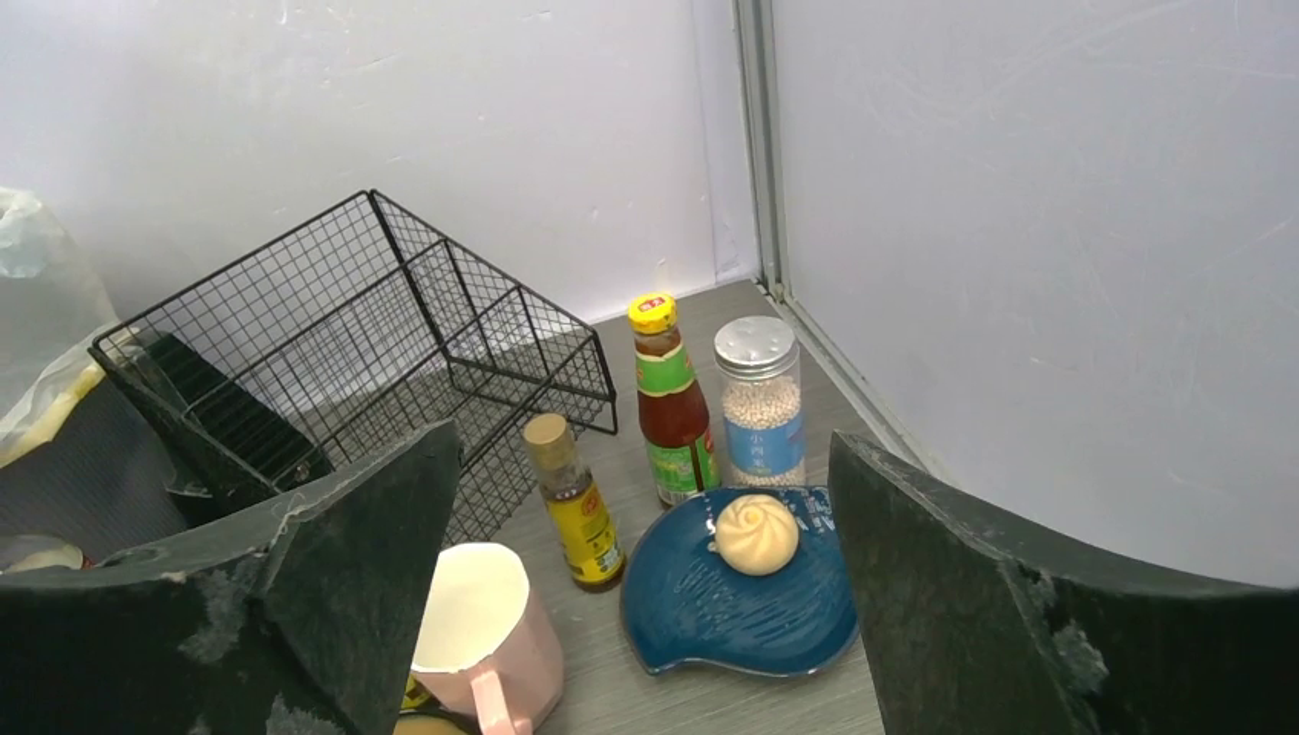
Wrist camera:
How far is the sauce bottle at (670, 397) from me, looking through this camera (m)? about 0.463 m
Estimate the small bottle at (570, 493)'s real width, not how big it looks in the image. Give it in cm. about 3.5 cm
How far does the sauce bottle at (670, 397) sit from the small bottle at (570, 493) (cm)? about 9.5 cm
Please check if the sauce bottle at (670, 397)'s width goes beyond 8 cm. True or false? false
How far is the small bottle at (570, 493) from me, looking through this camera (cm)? about 43.5 cm
